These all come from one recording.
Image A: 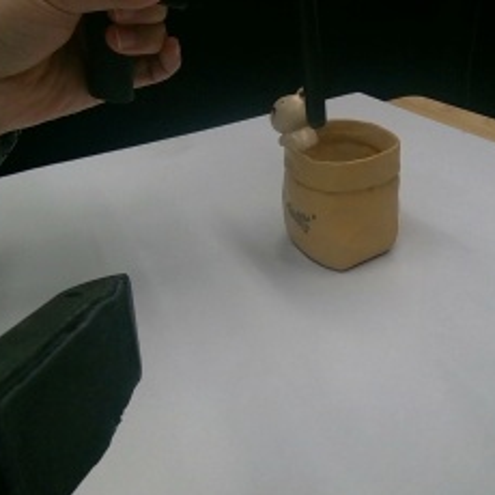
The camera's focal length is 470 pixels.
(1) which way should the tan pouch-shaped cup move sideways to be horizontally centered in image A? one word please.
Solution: left
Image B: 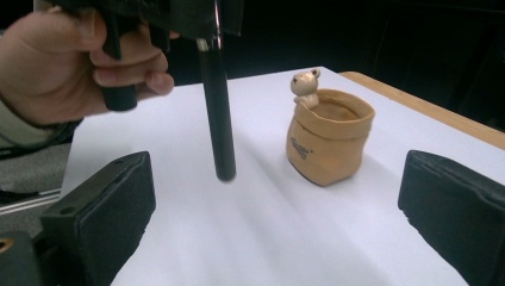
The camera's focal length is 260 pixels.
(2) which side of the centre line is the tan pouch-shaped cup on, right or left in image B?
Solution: right
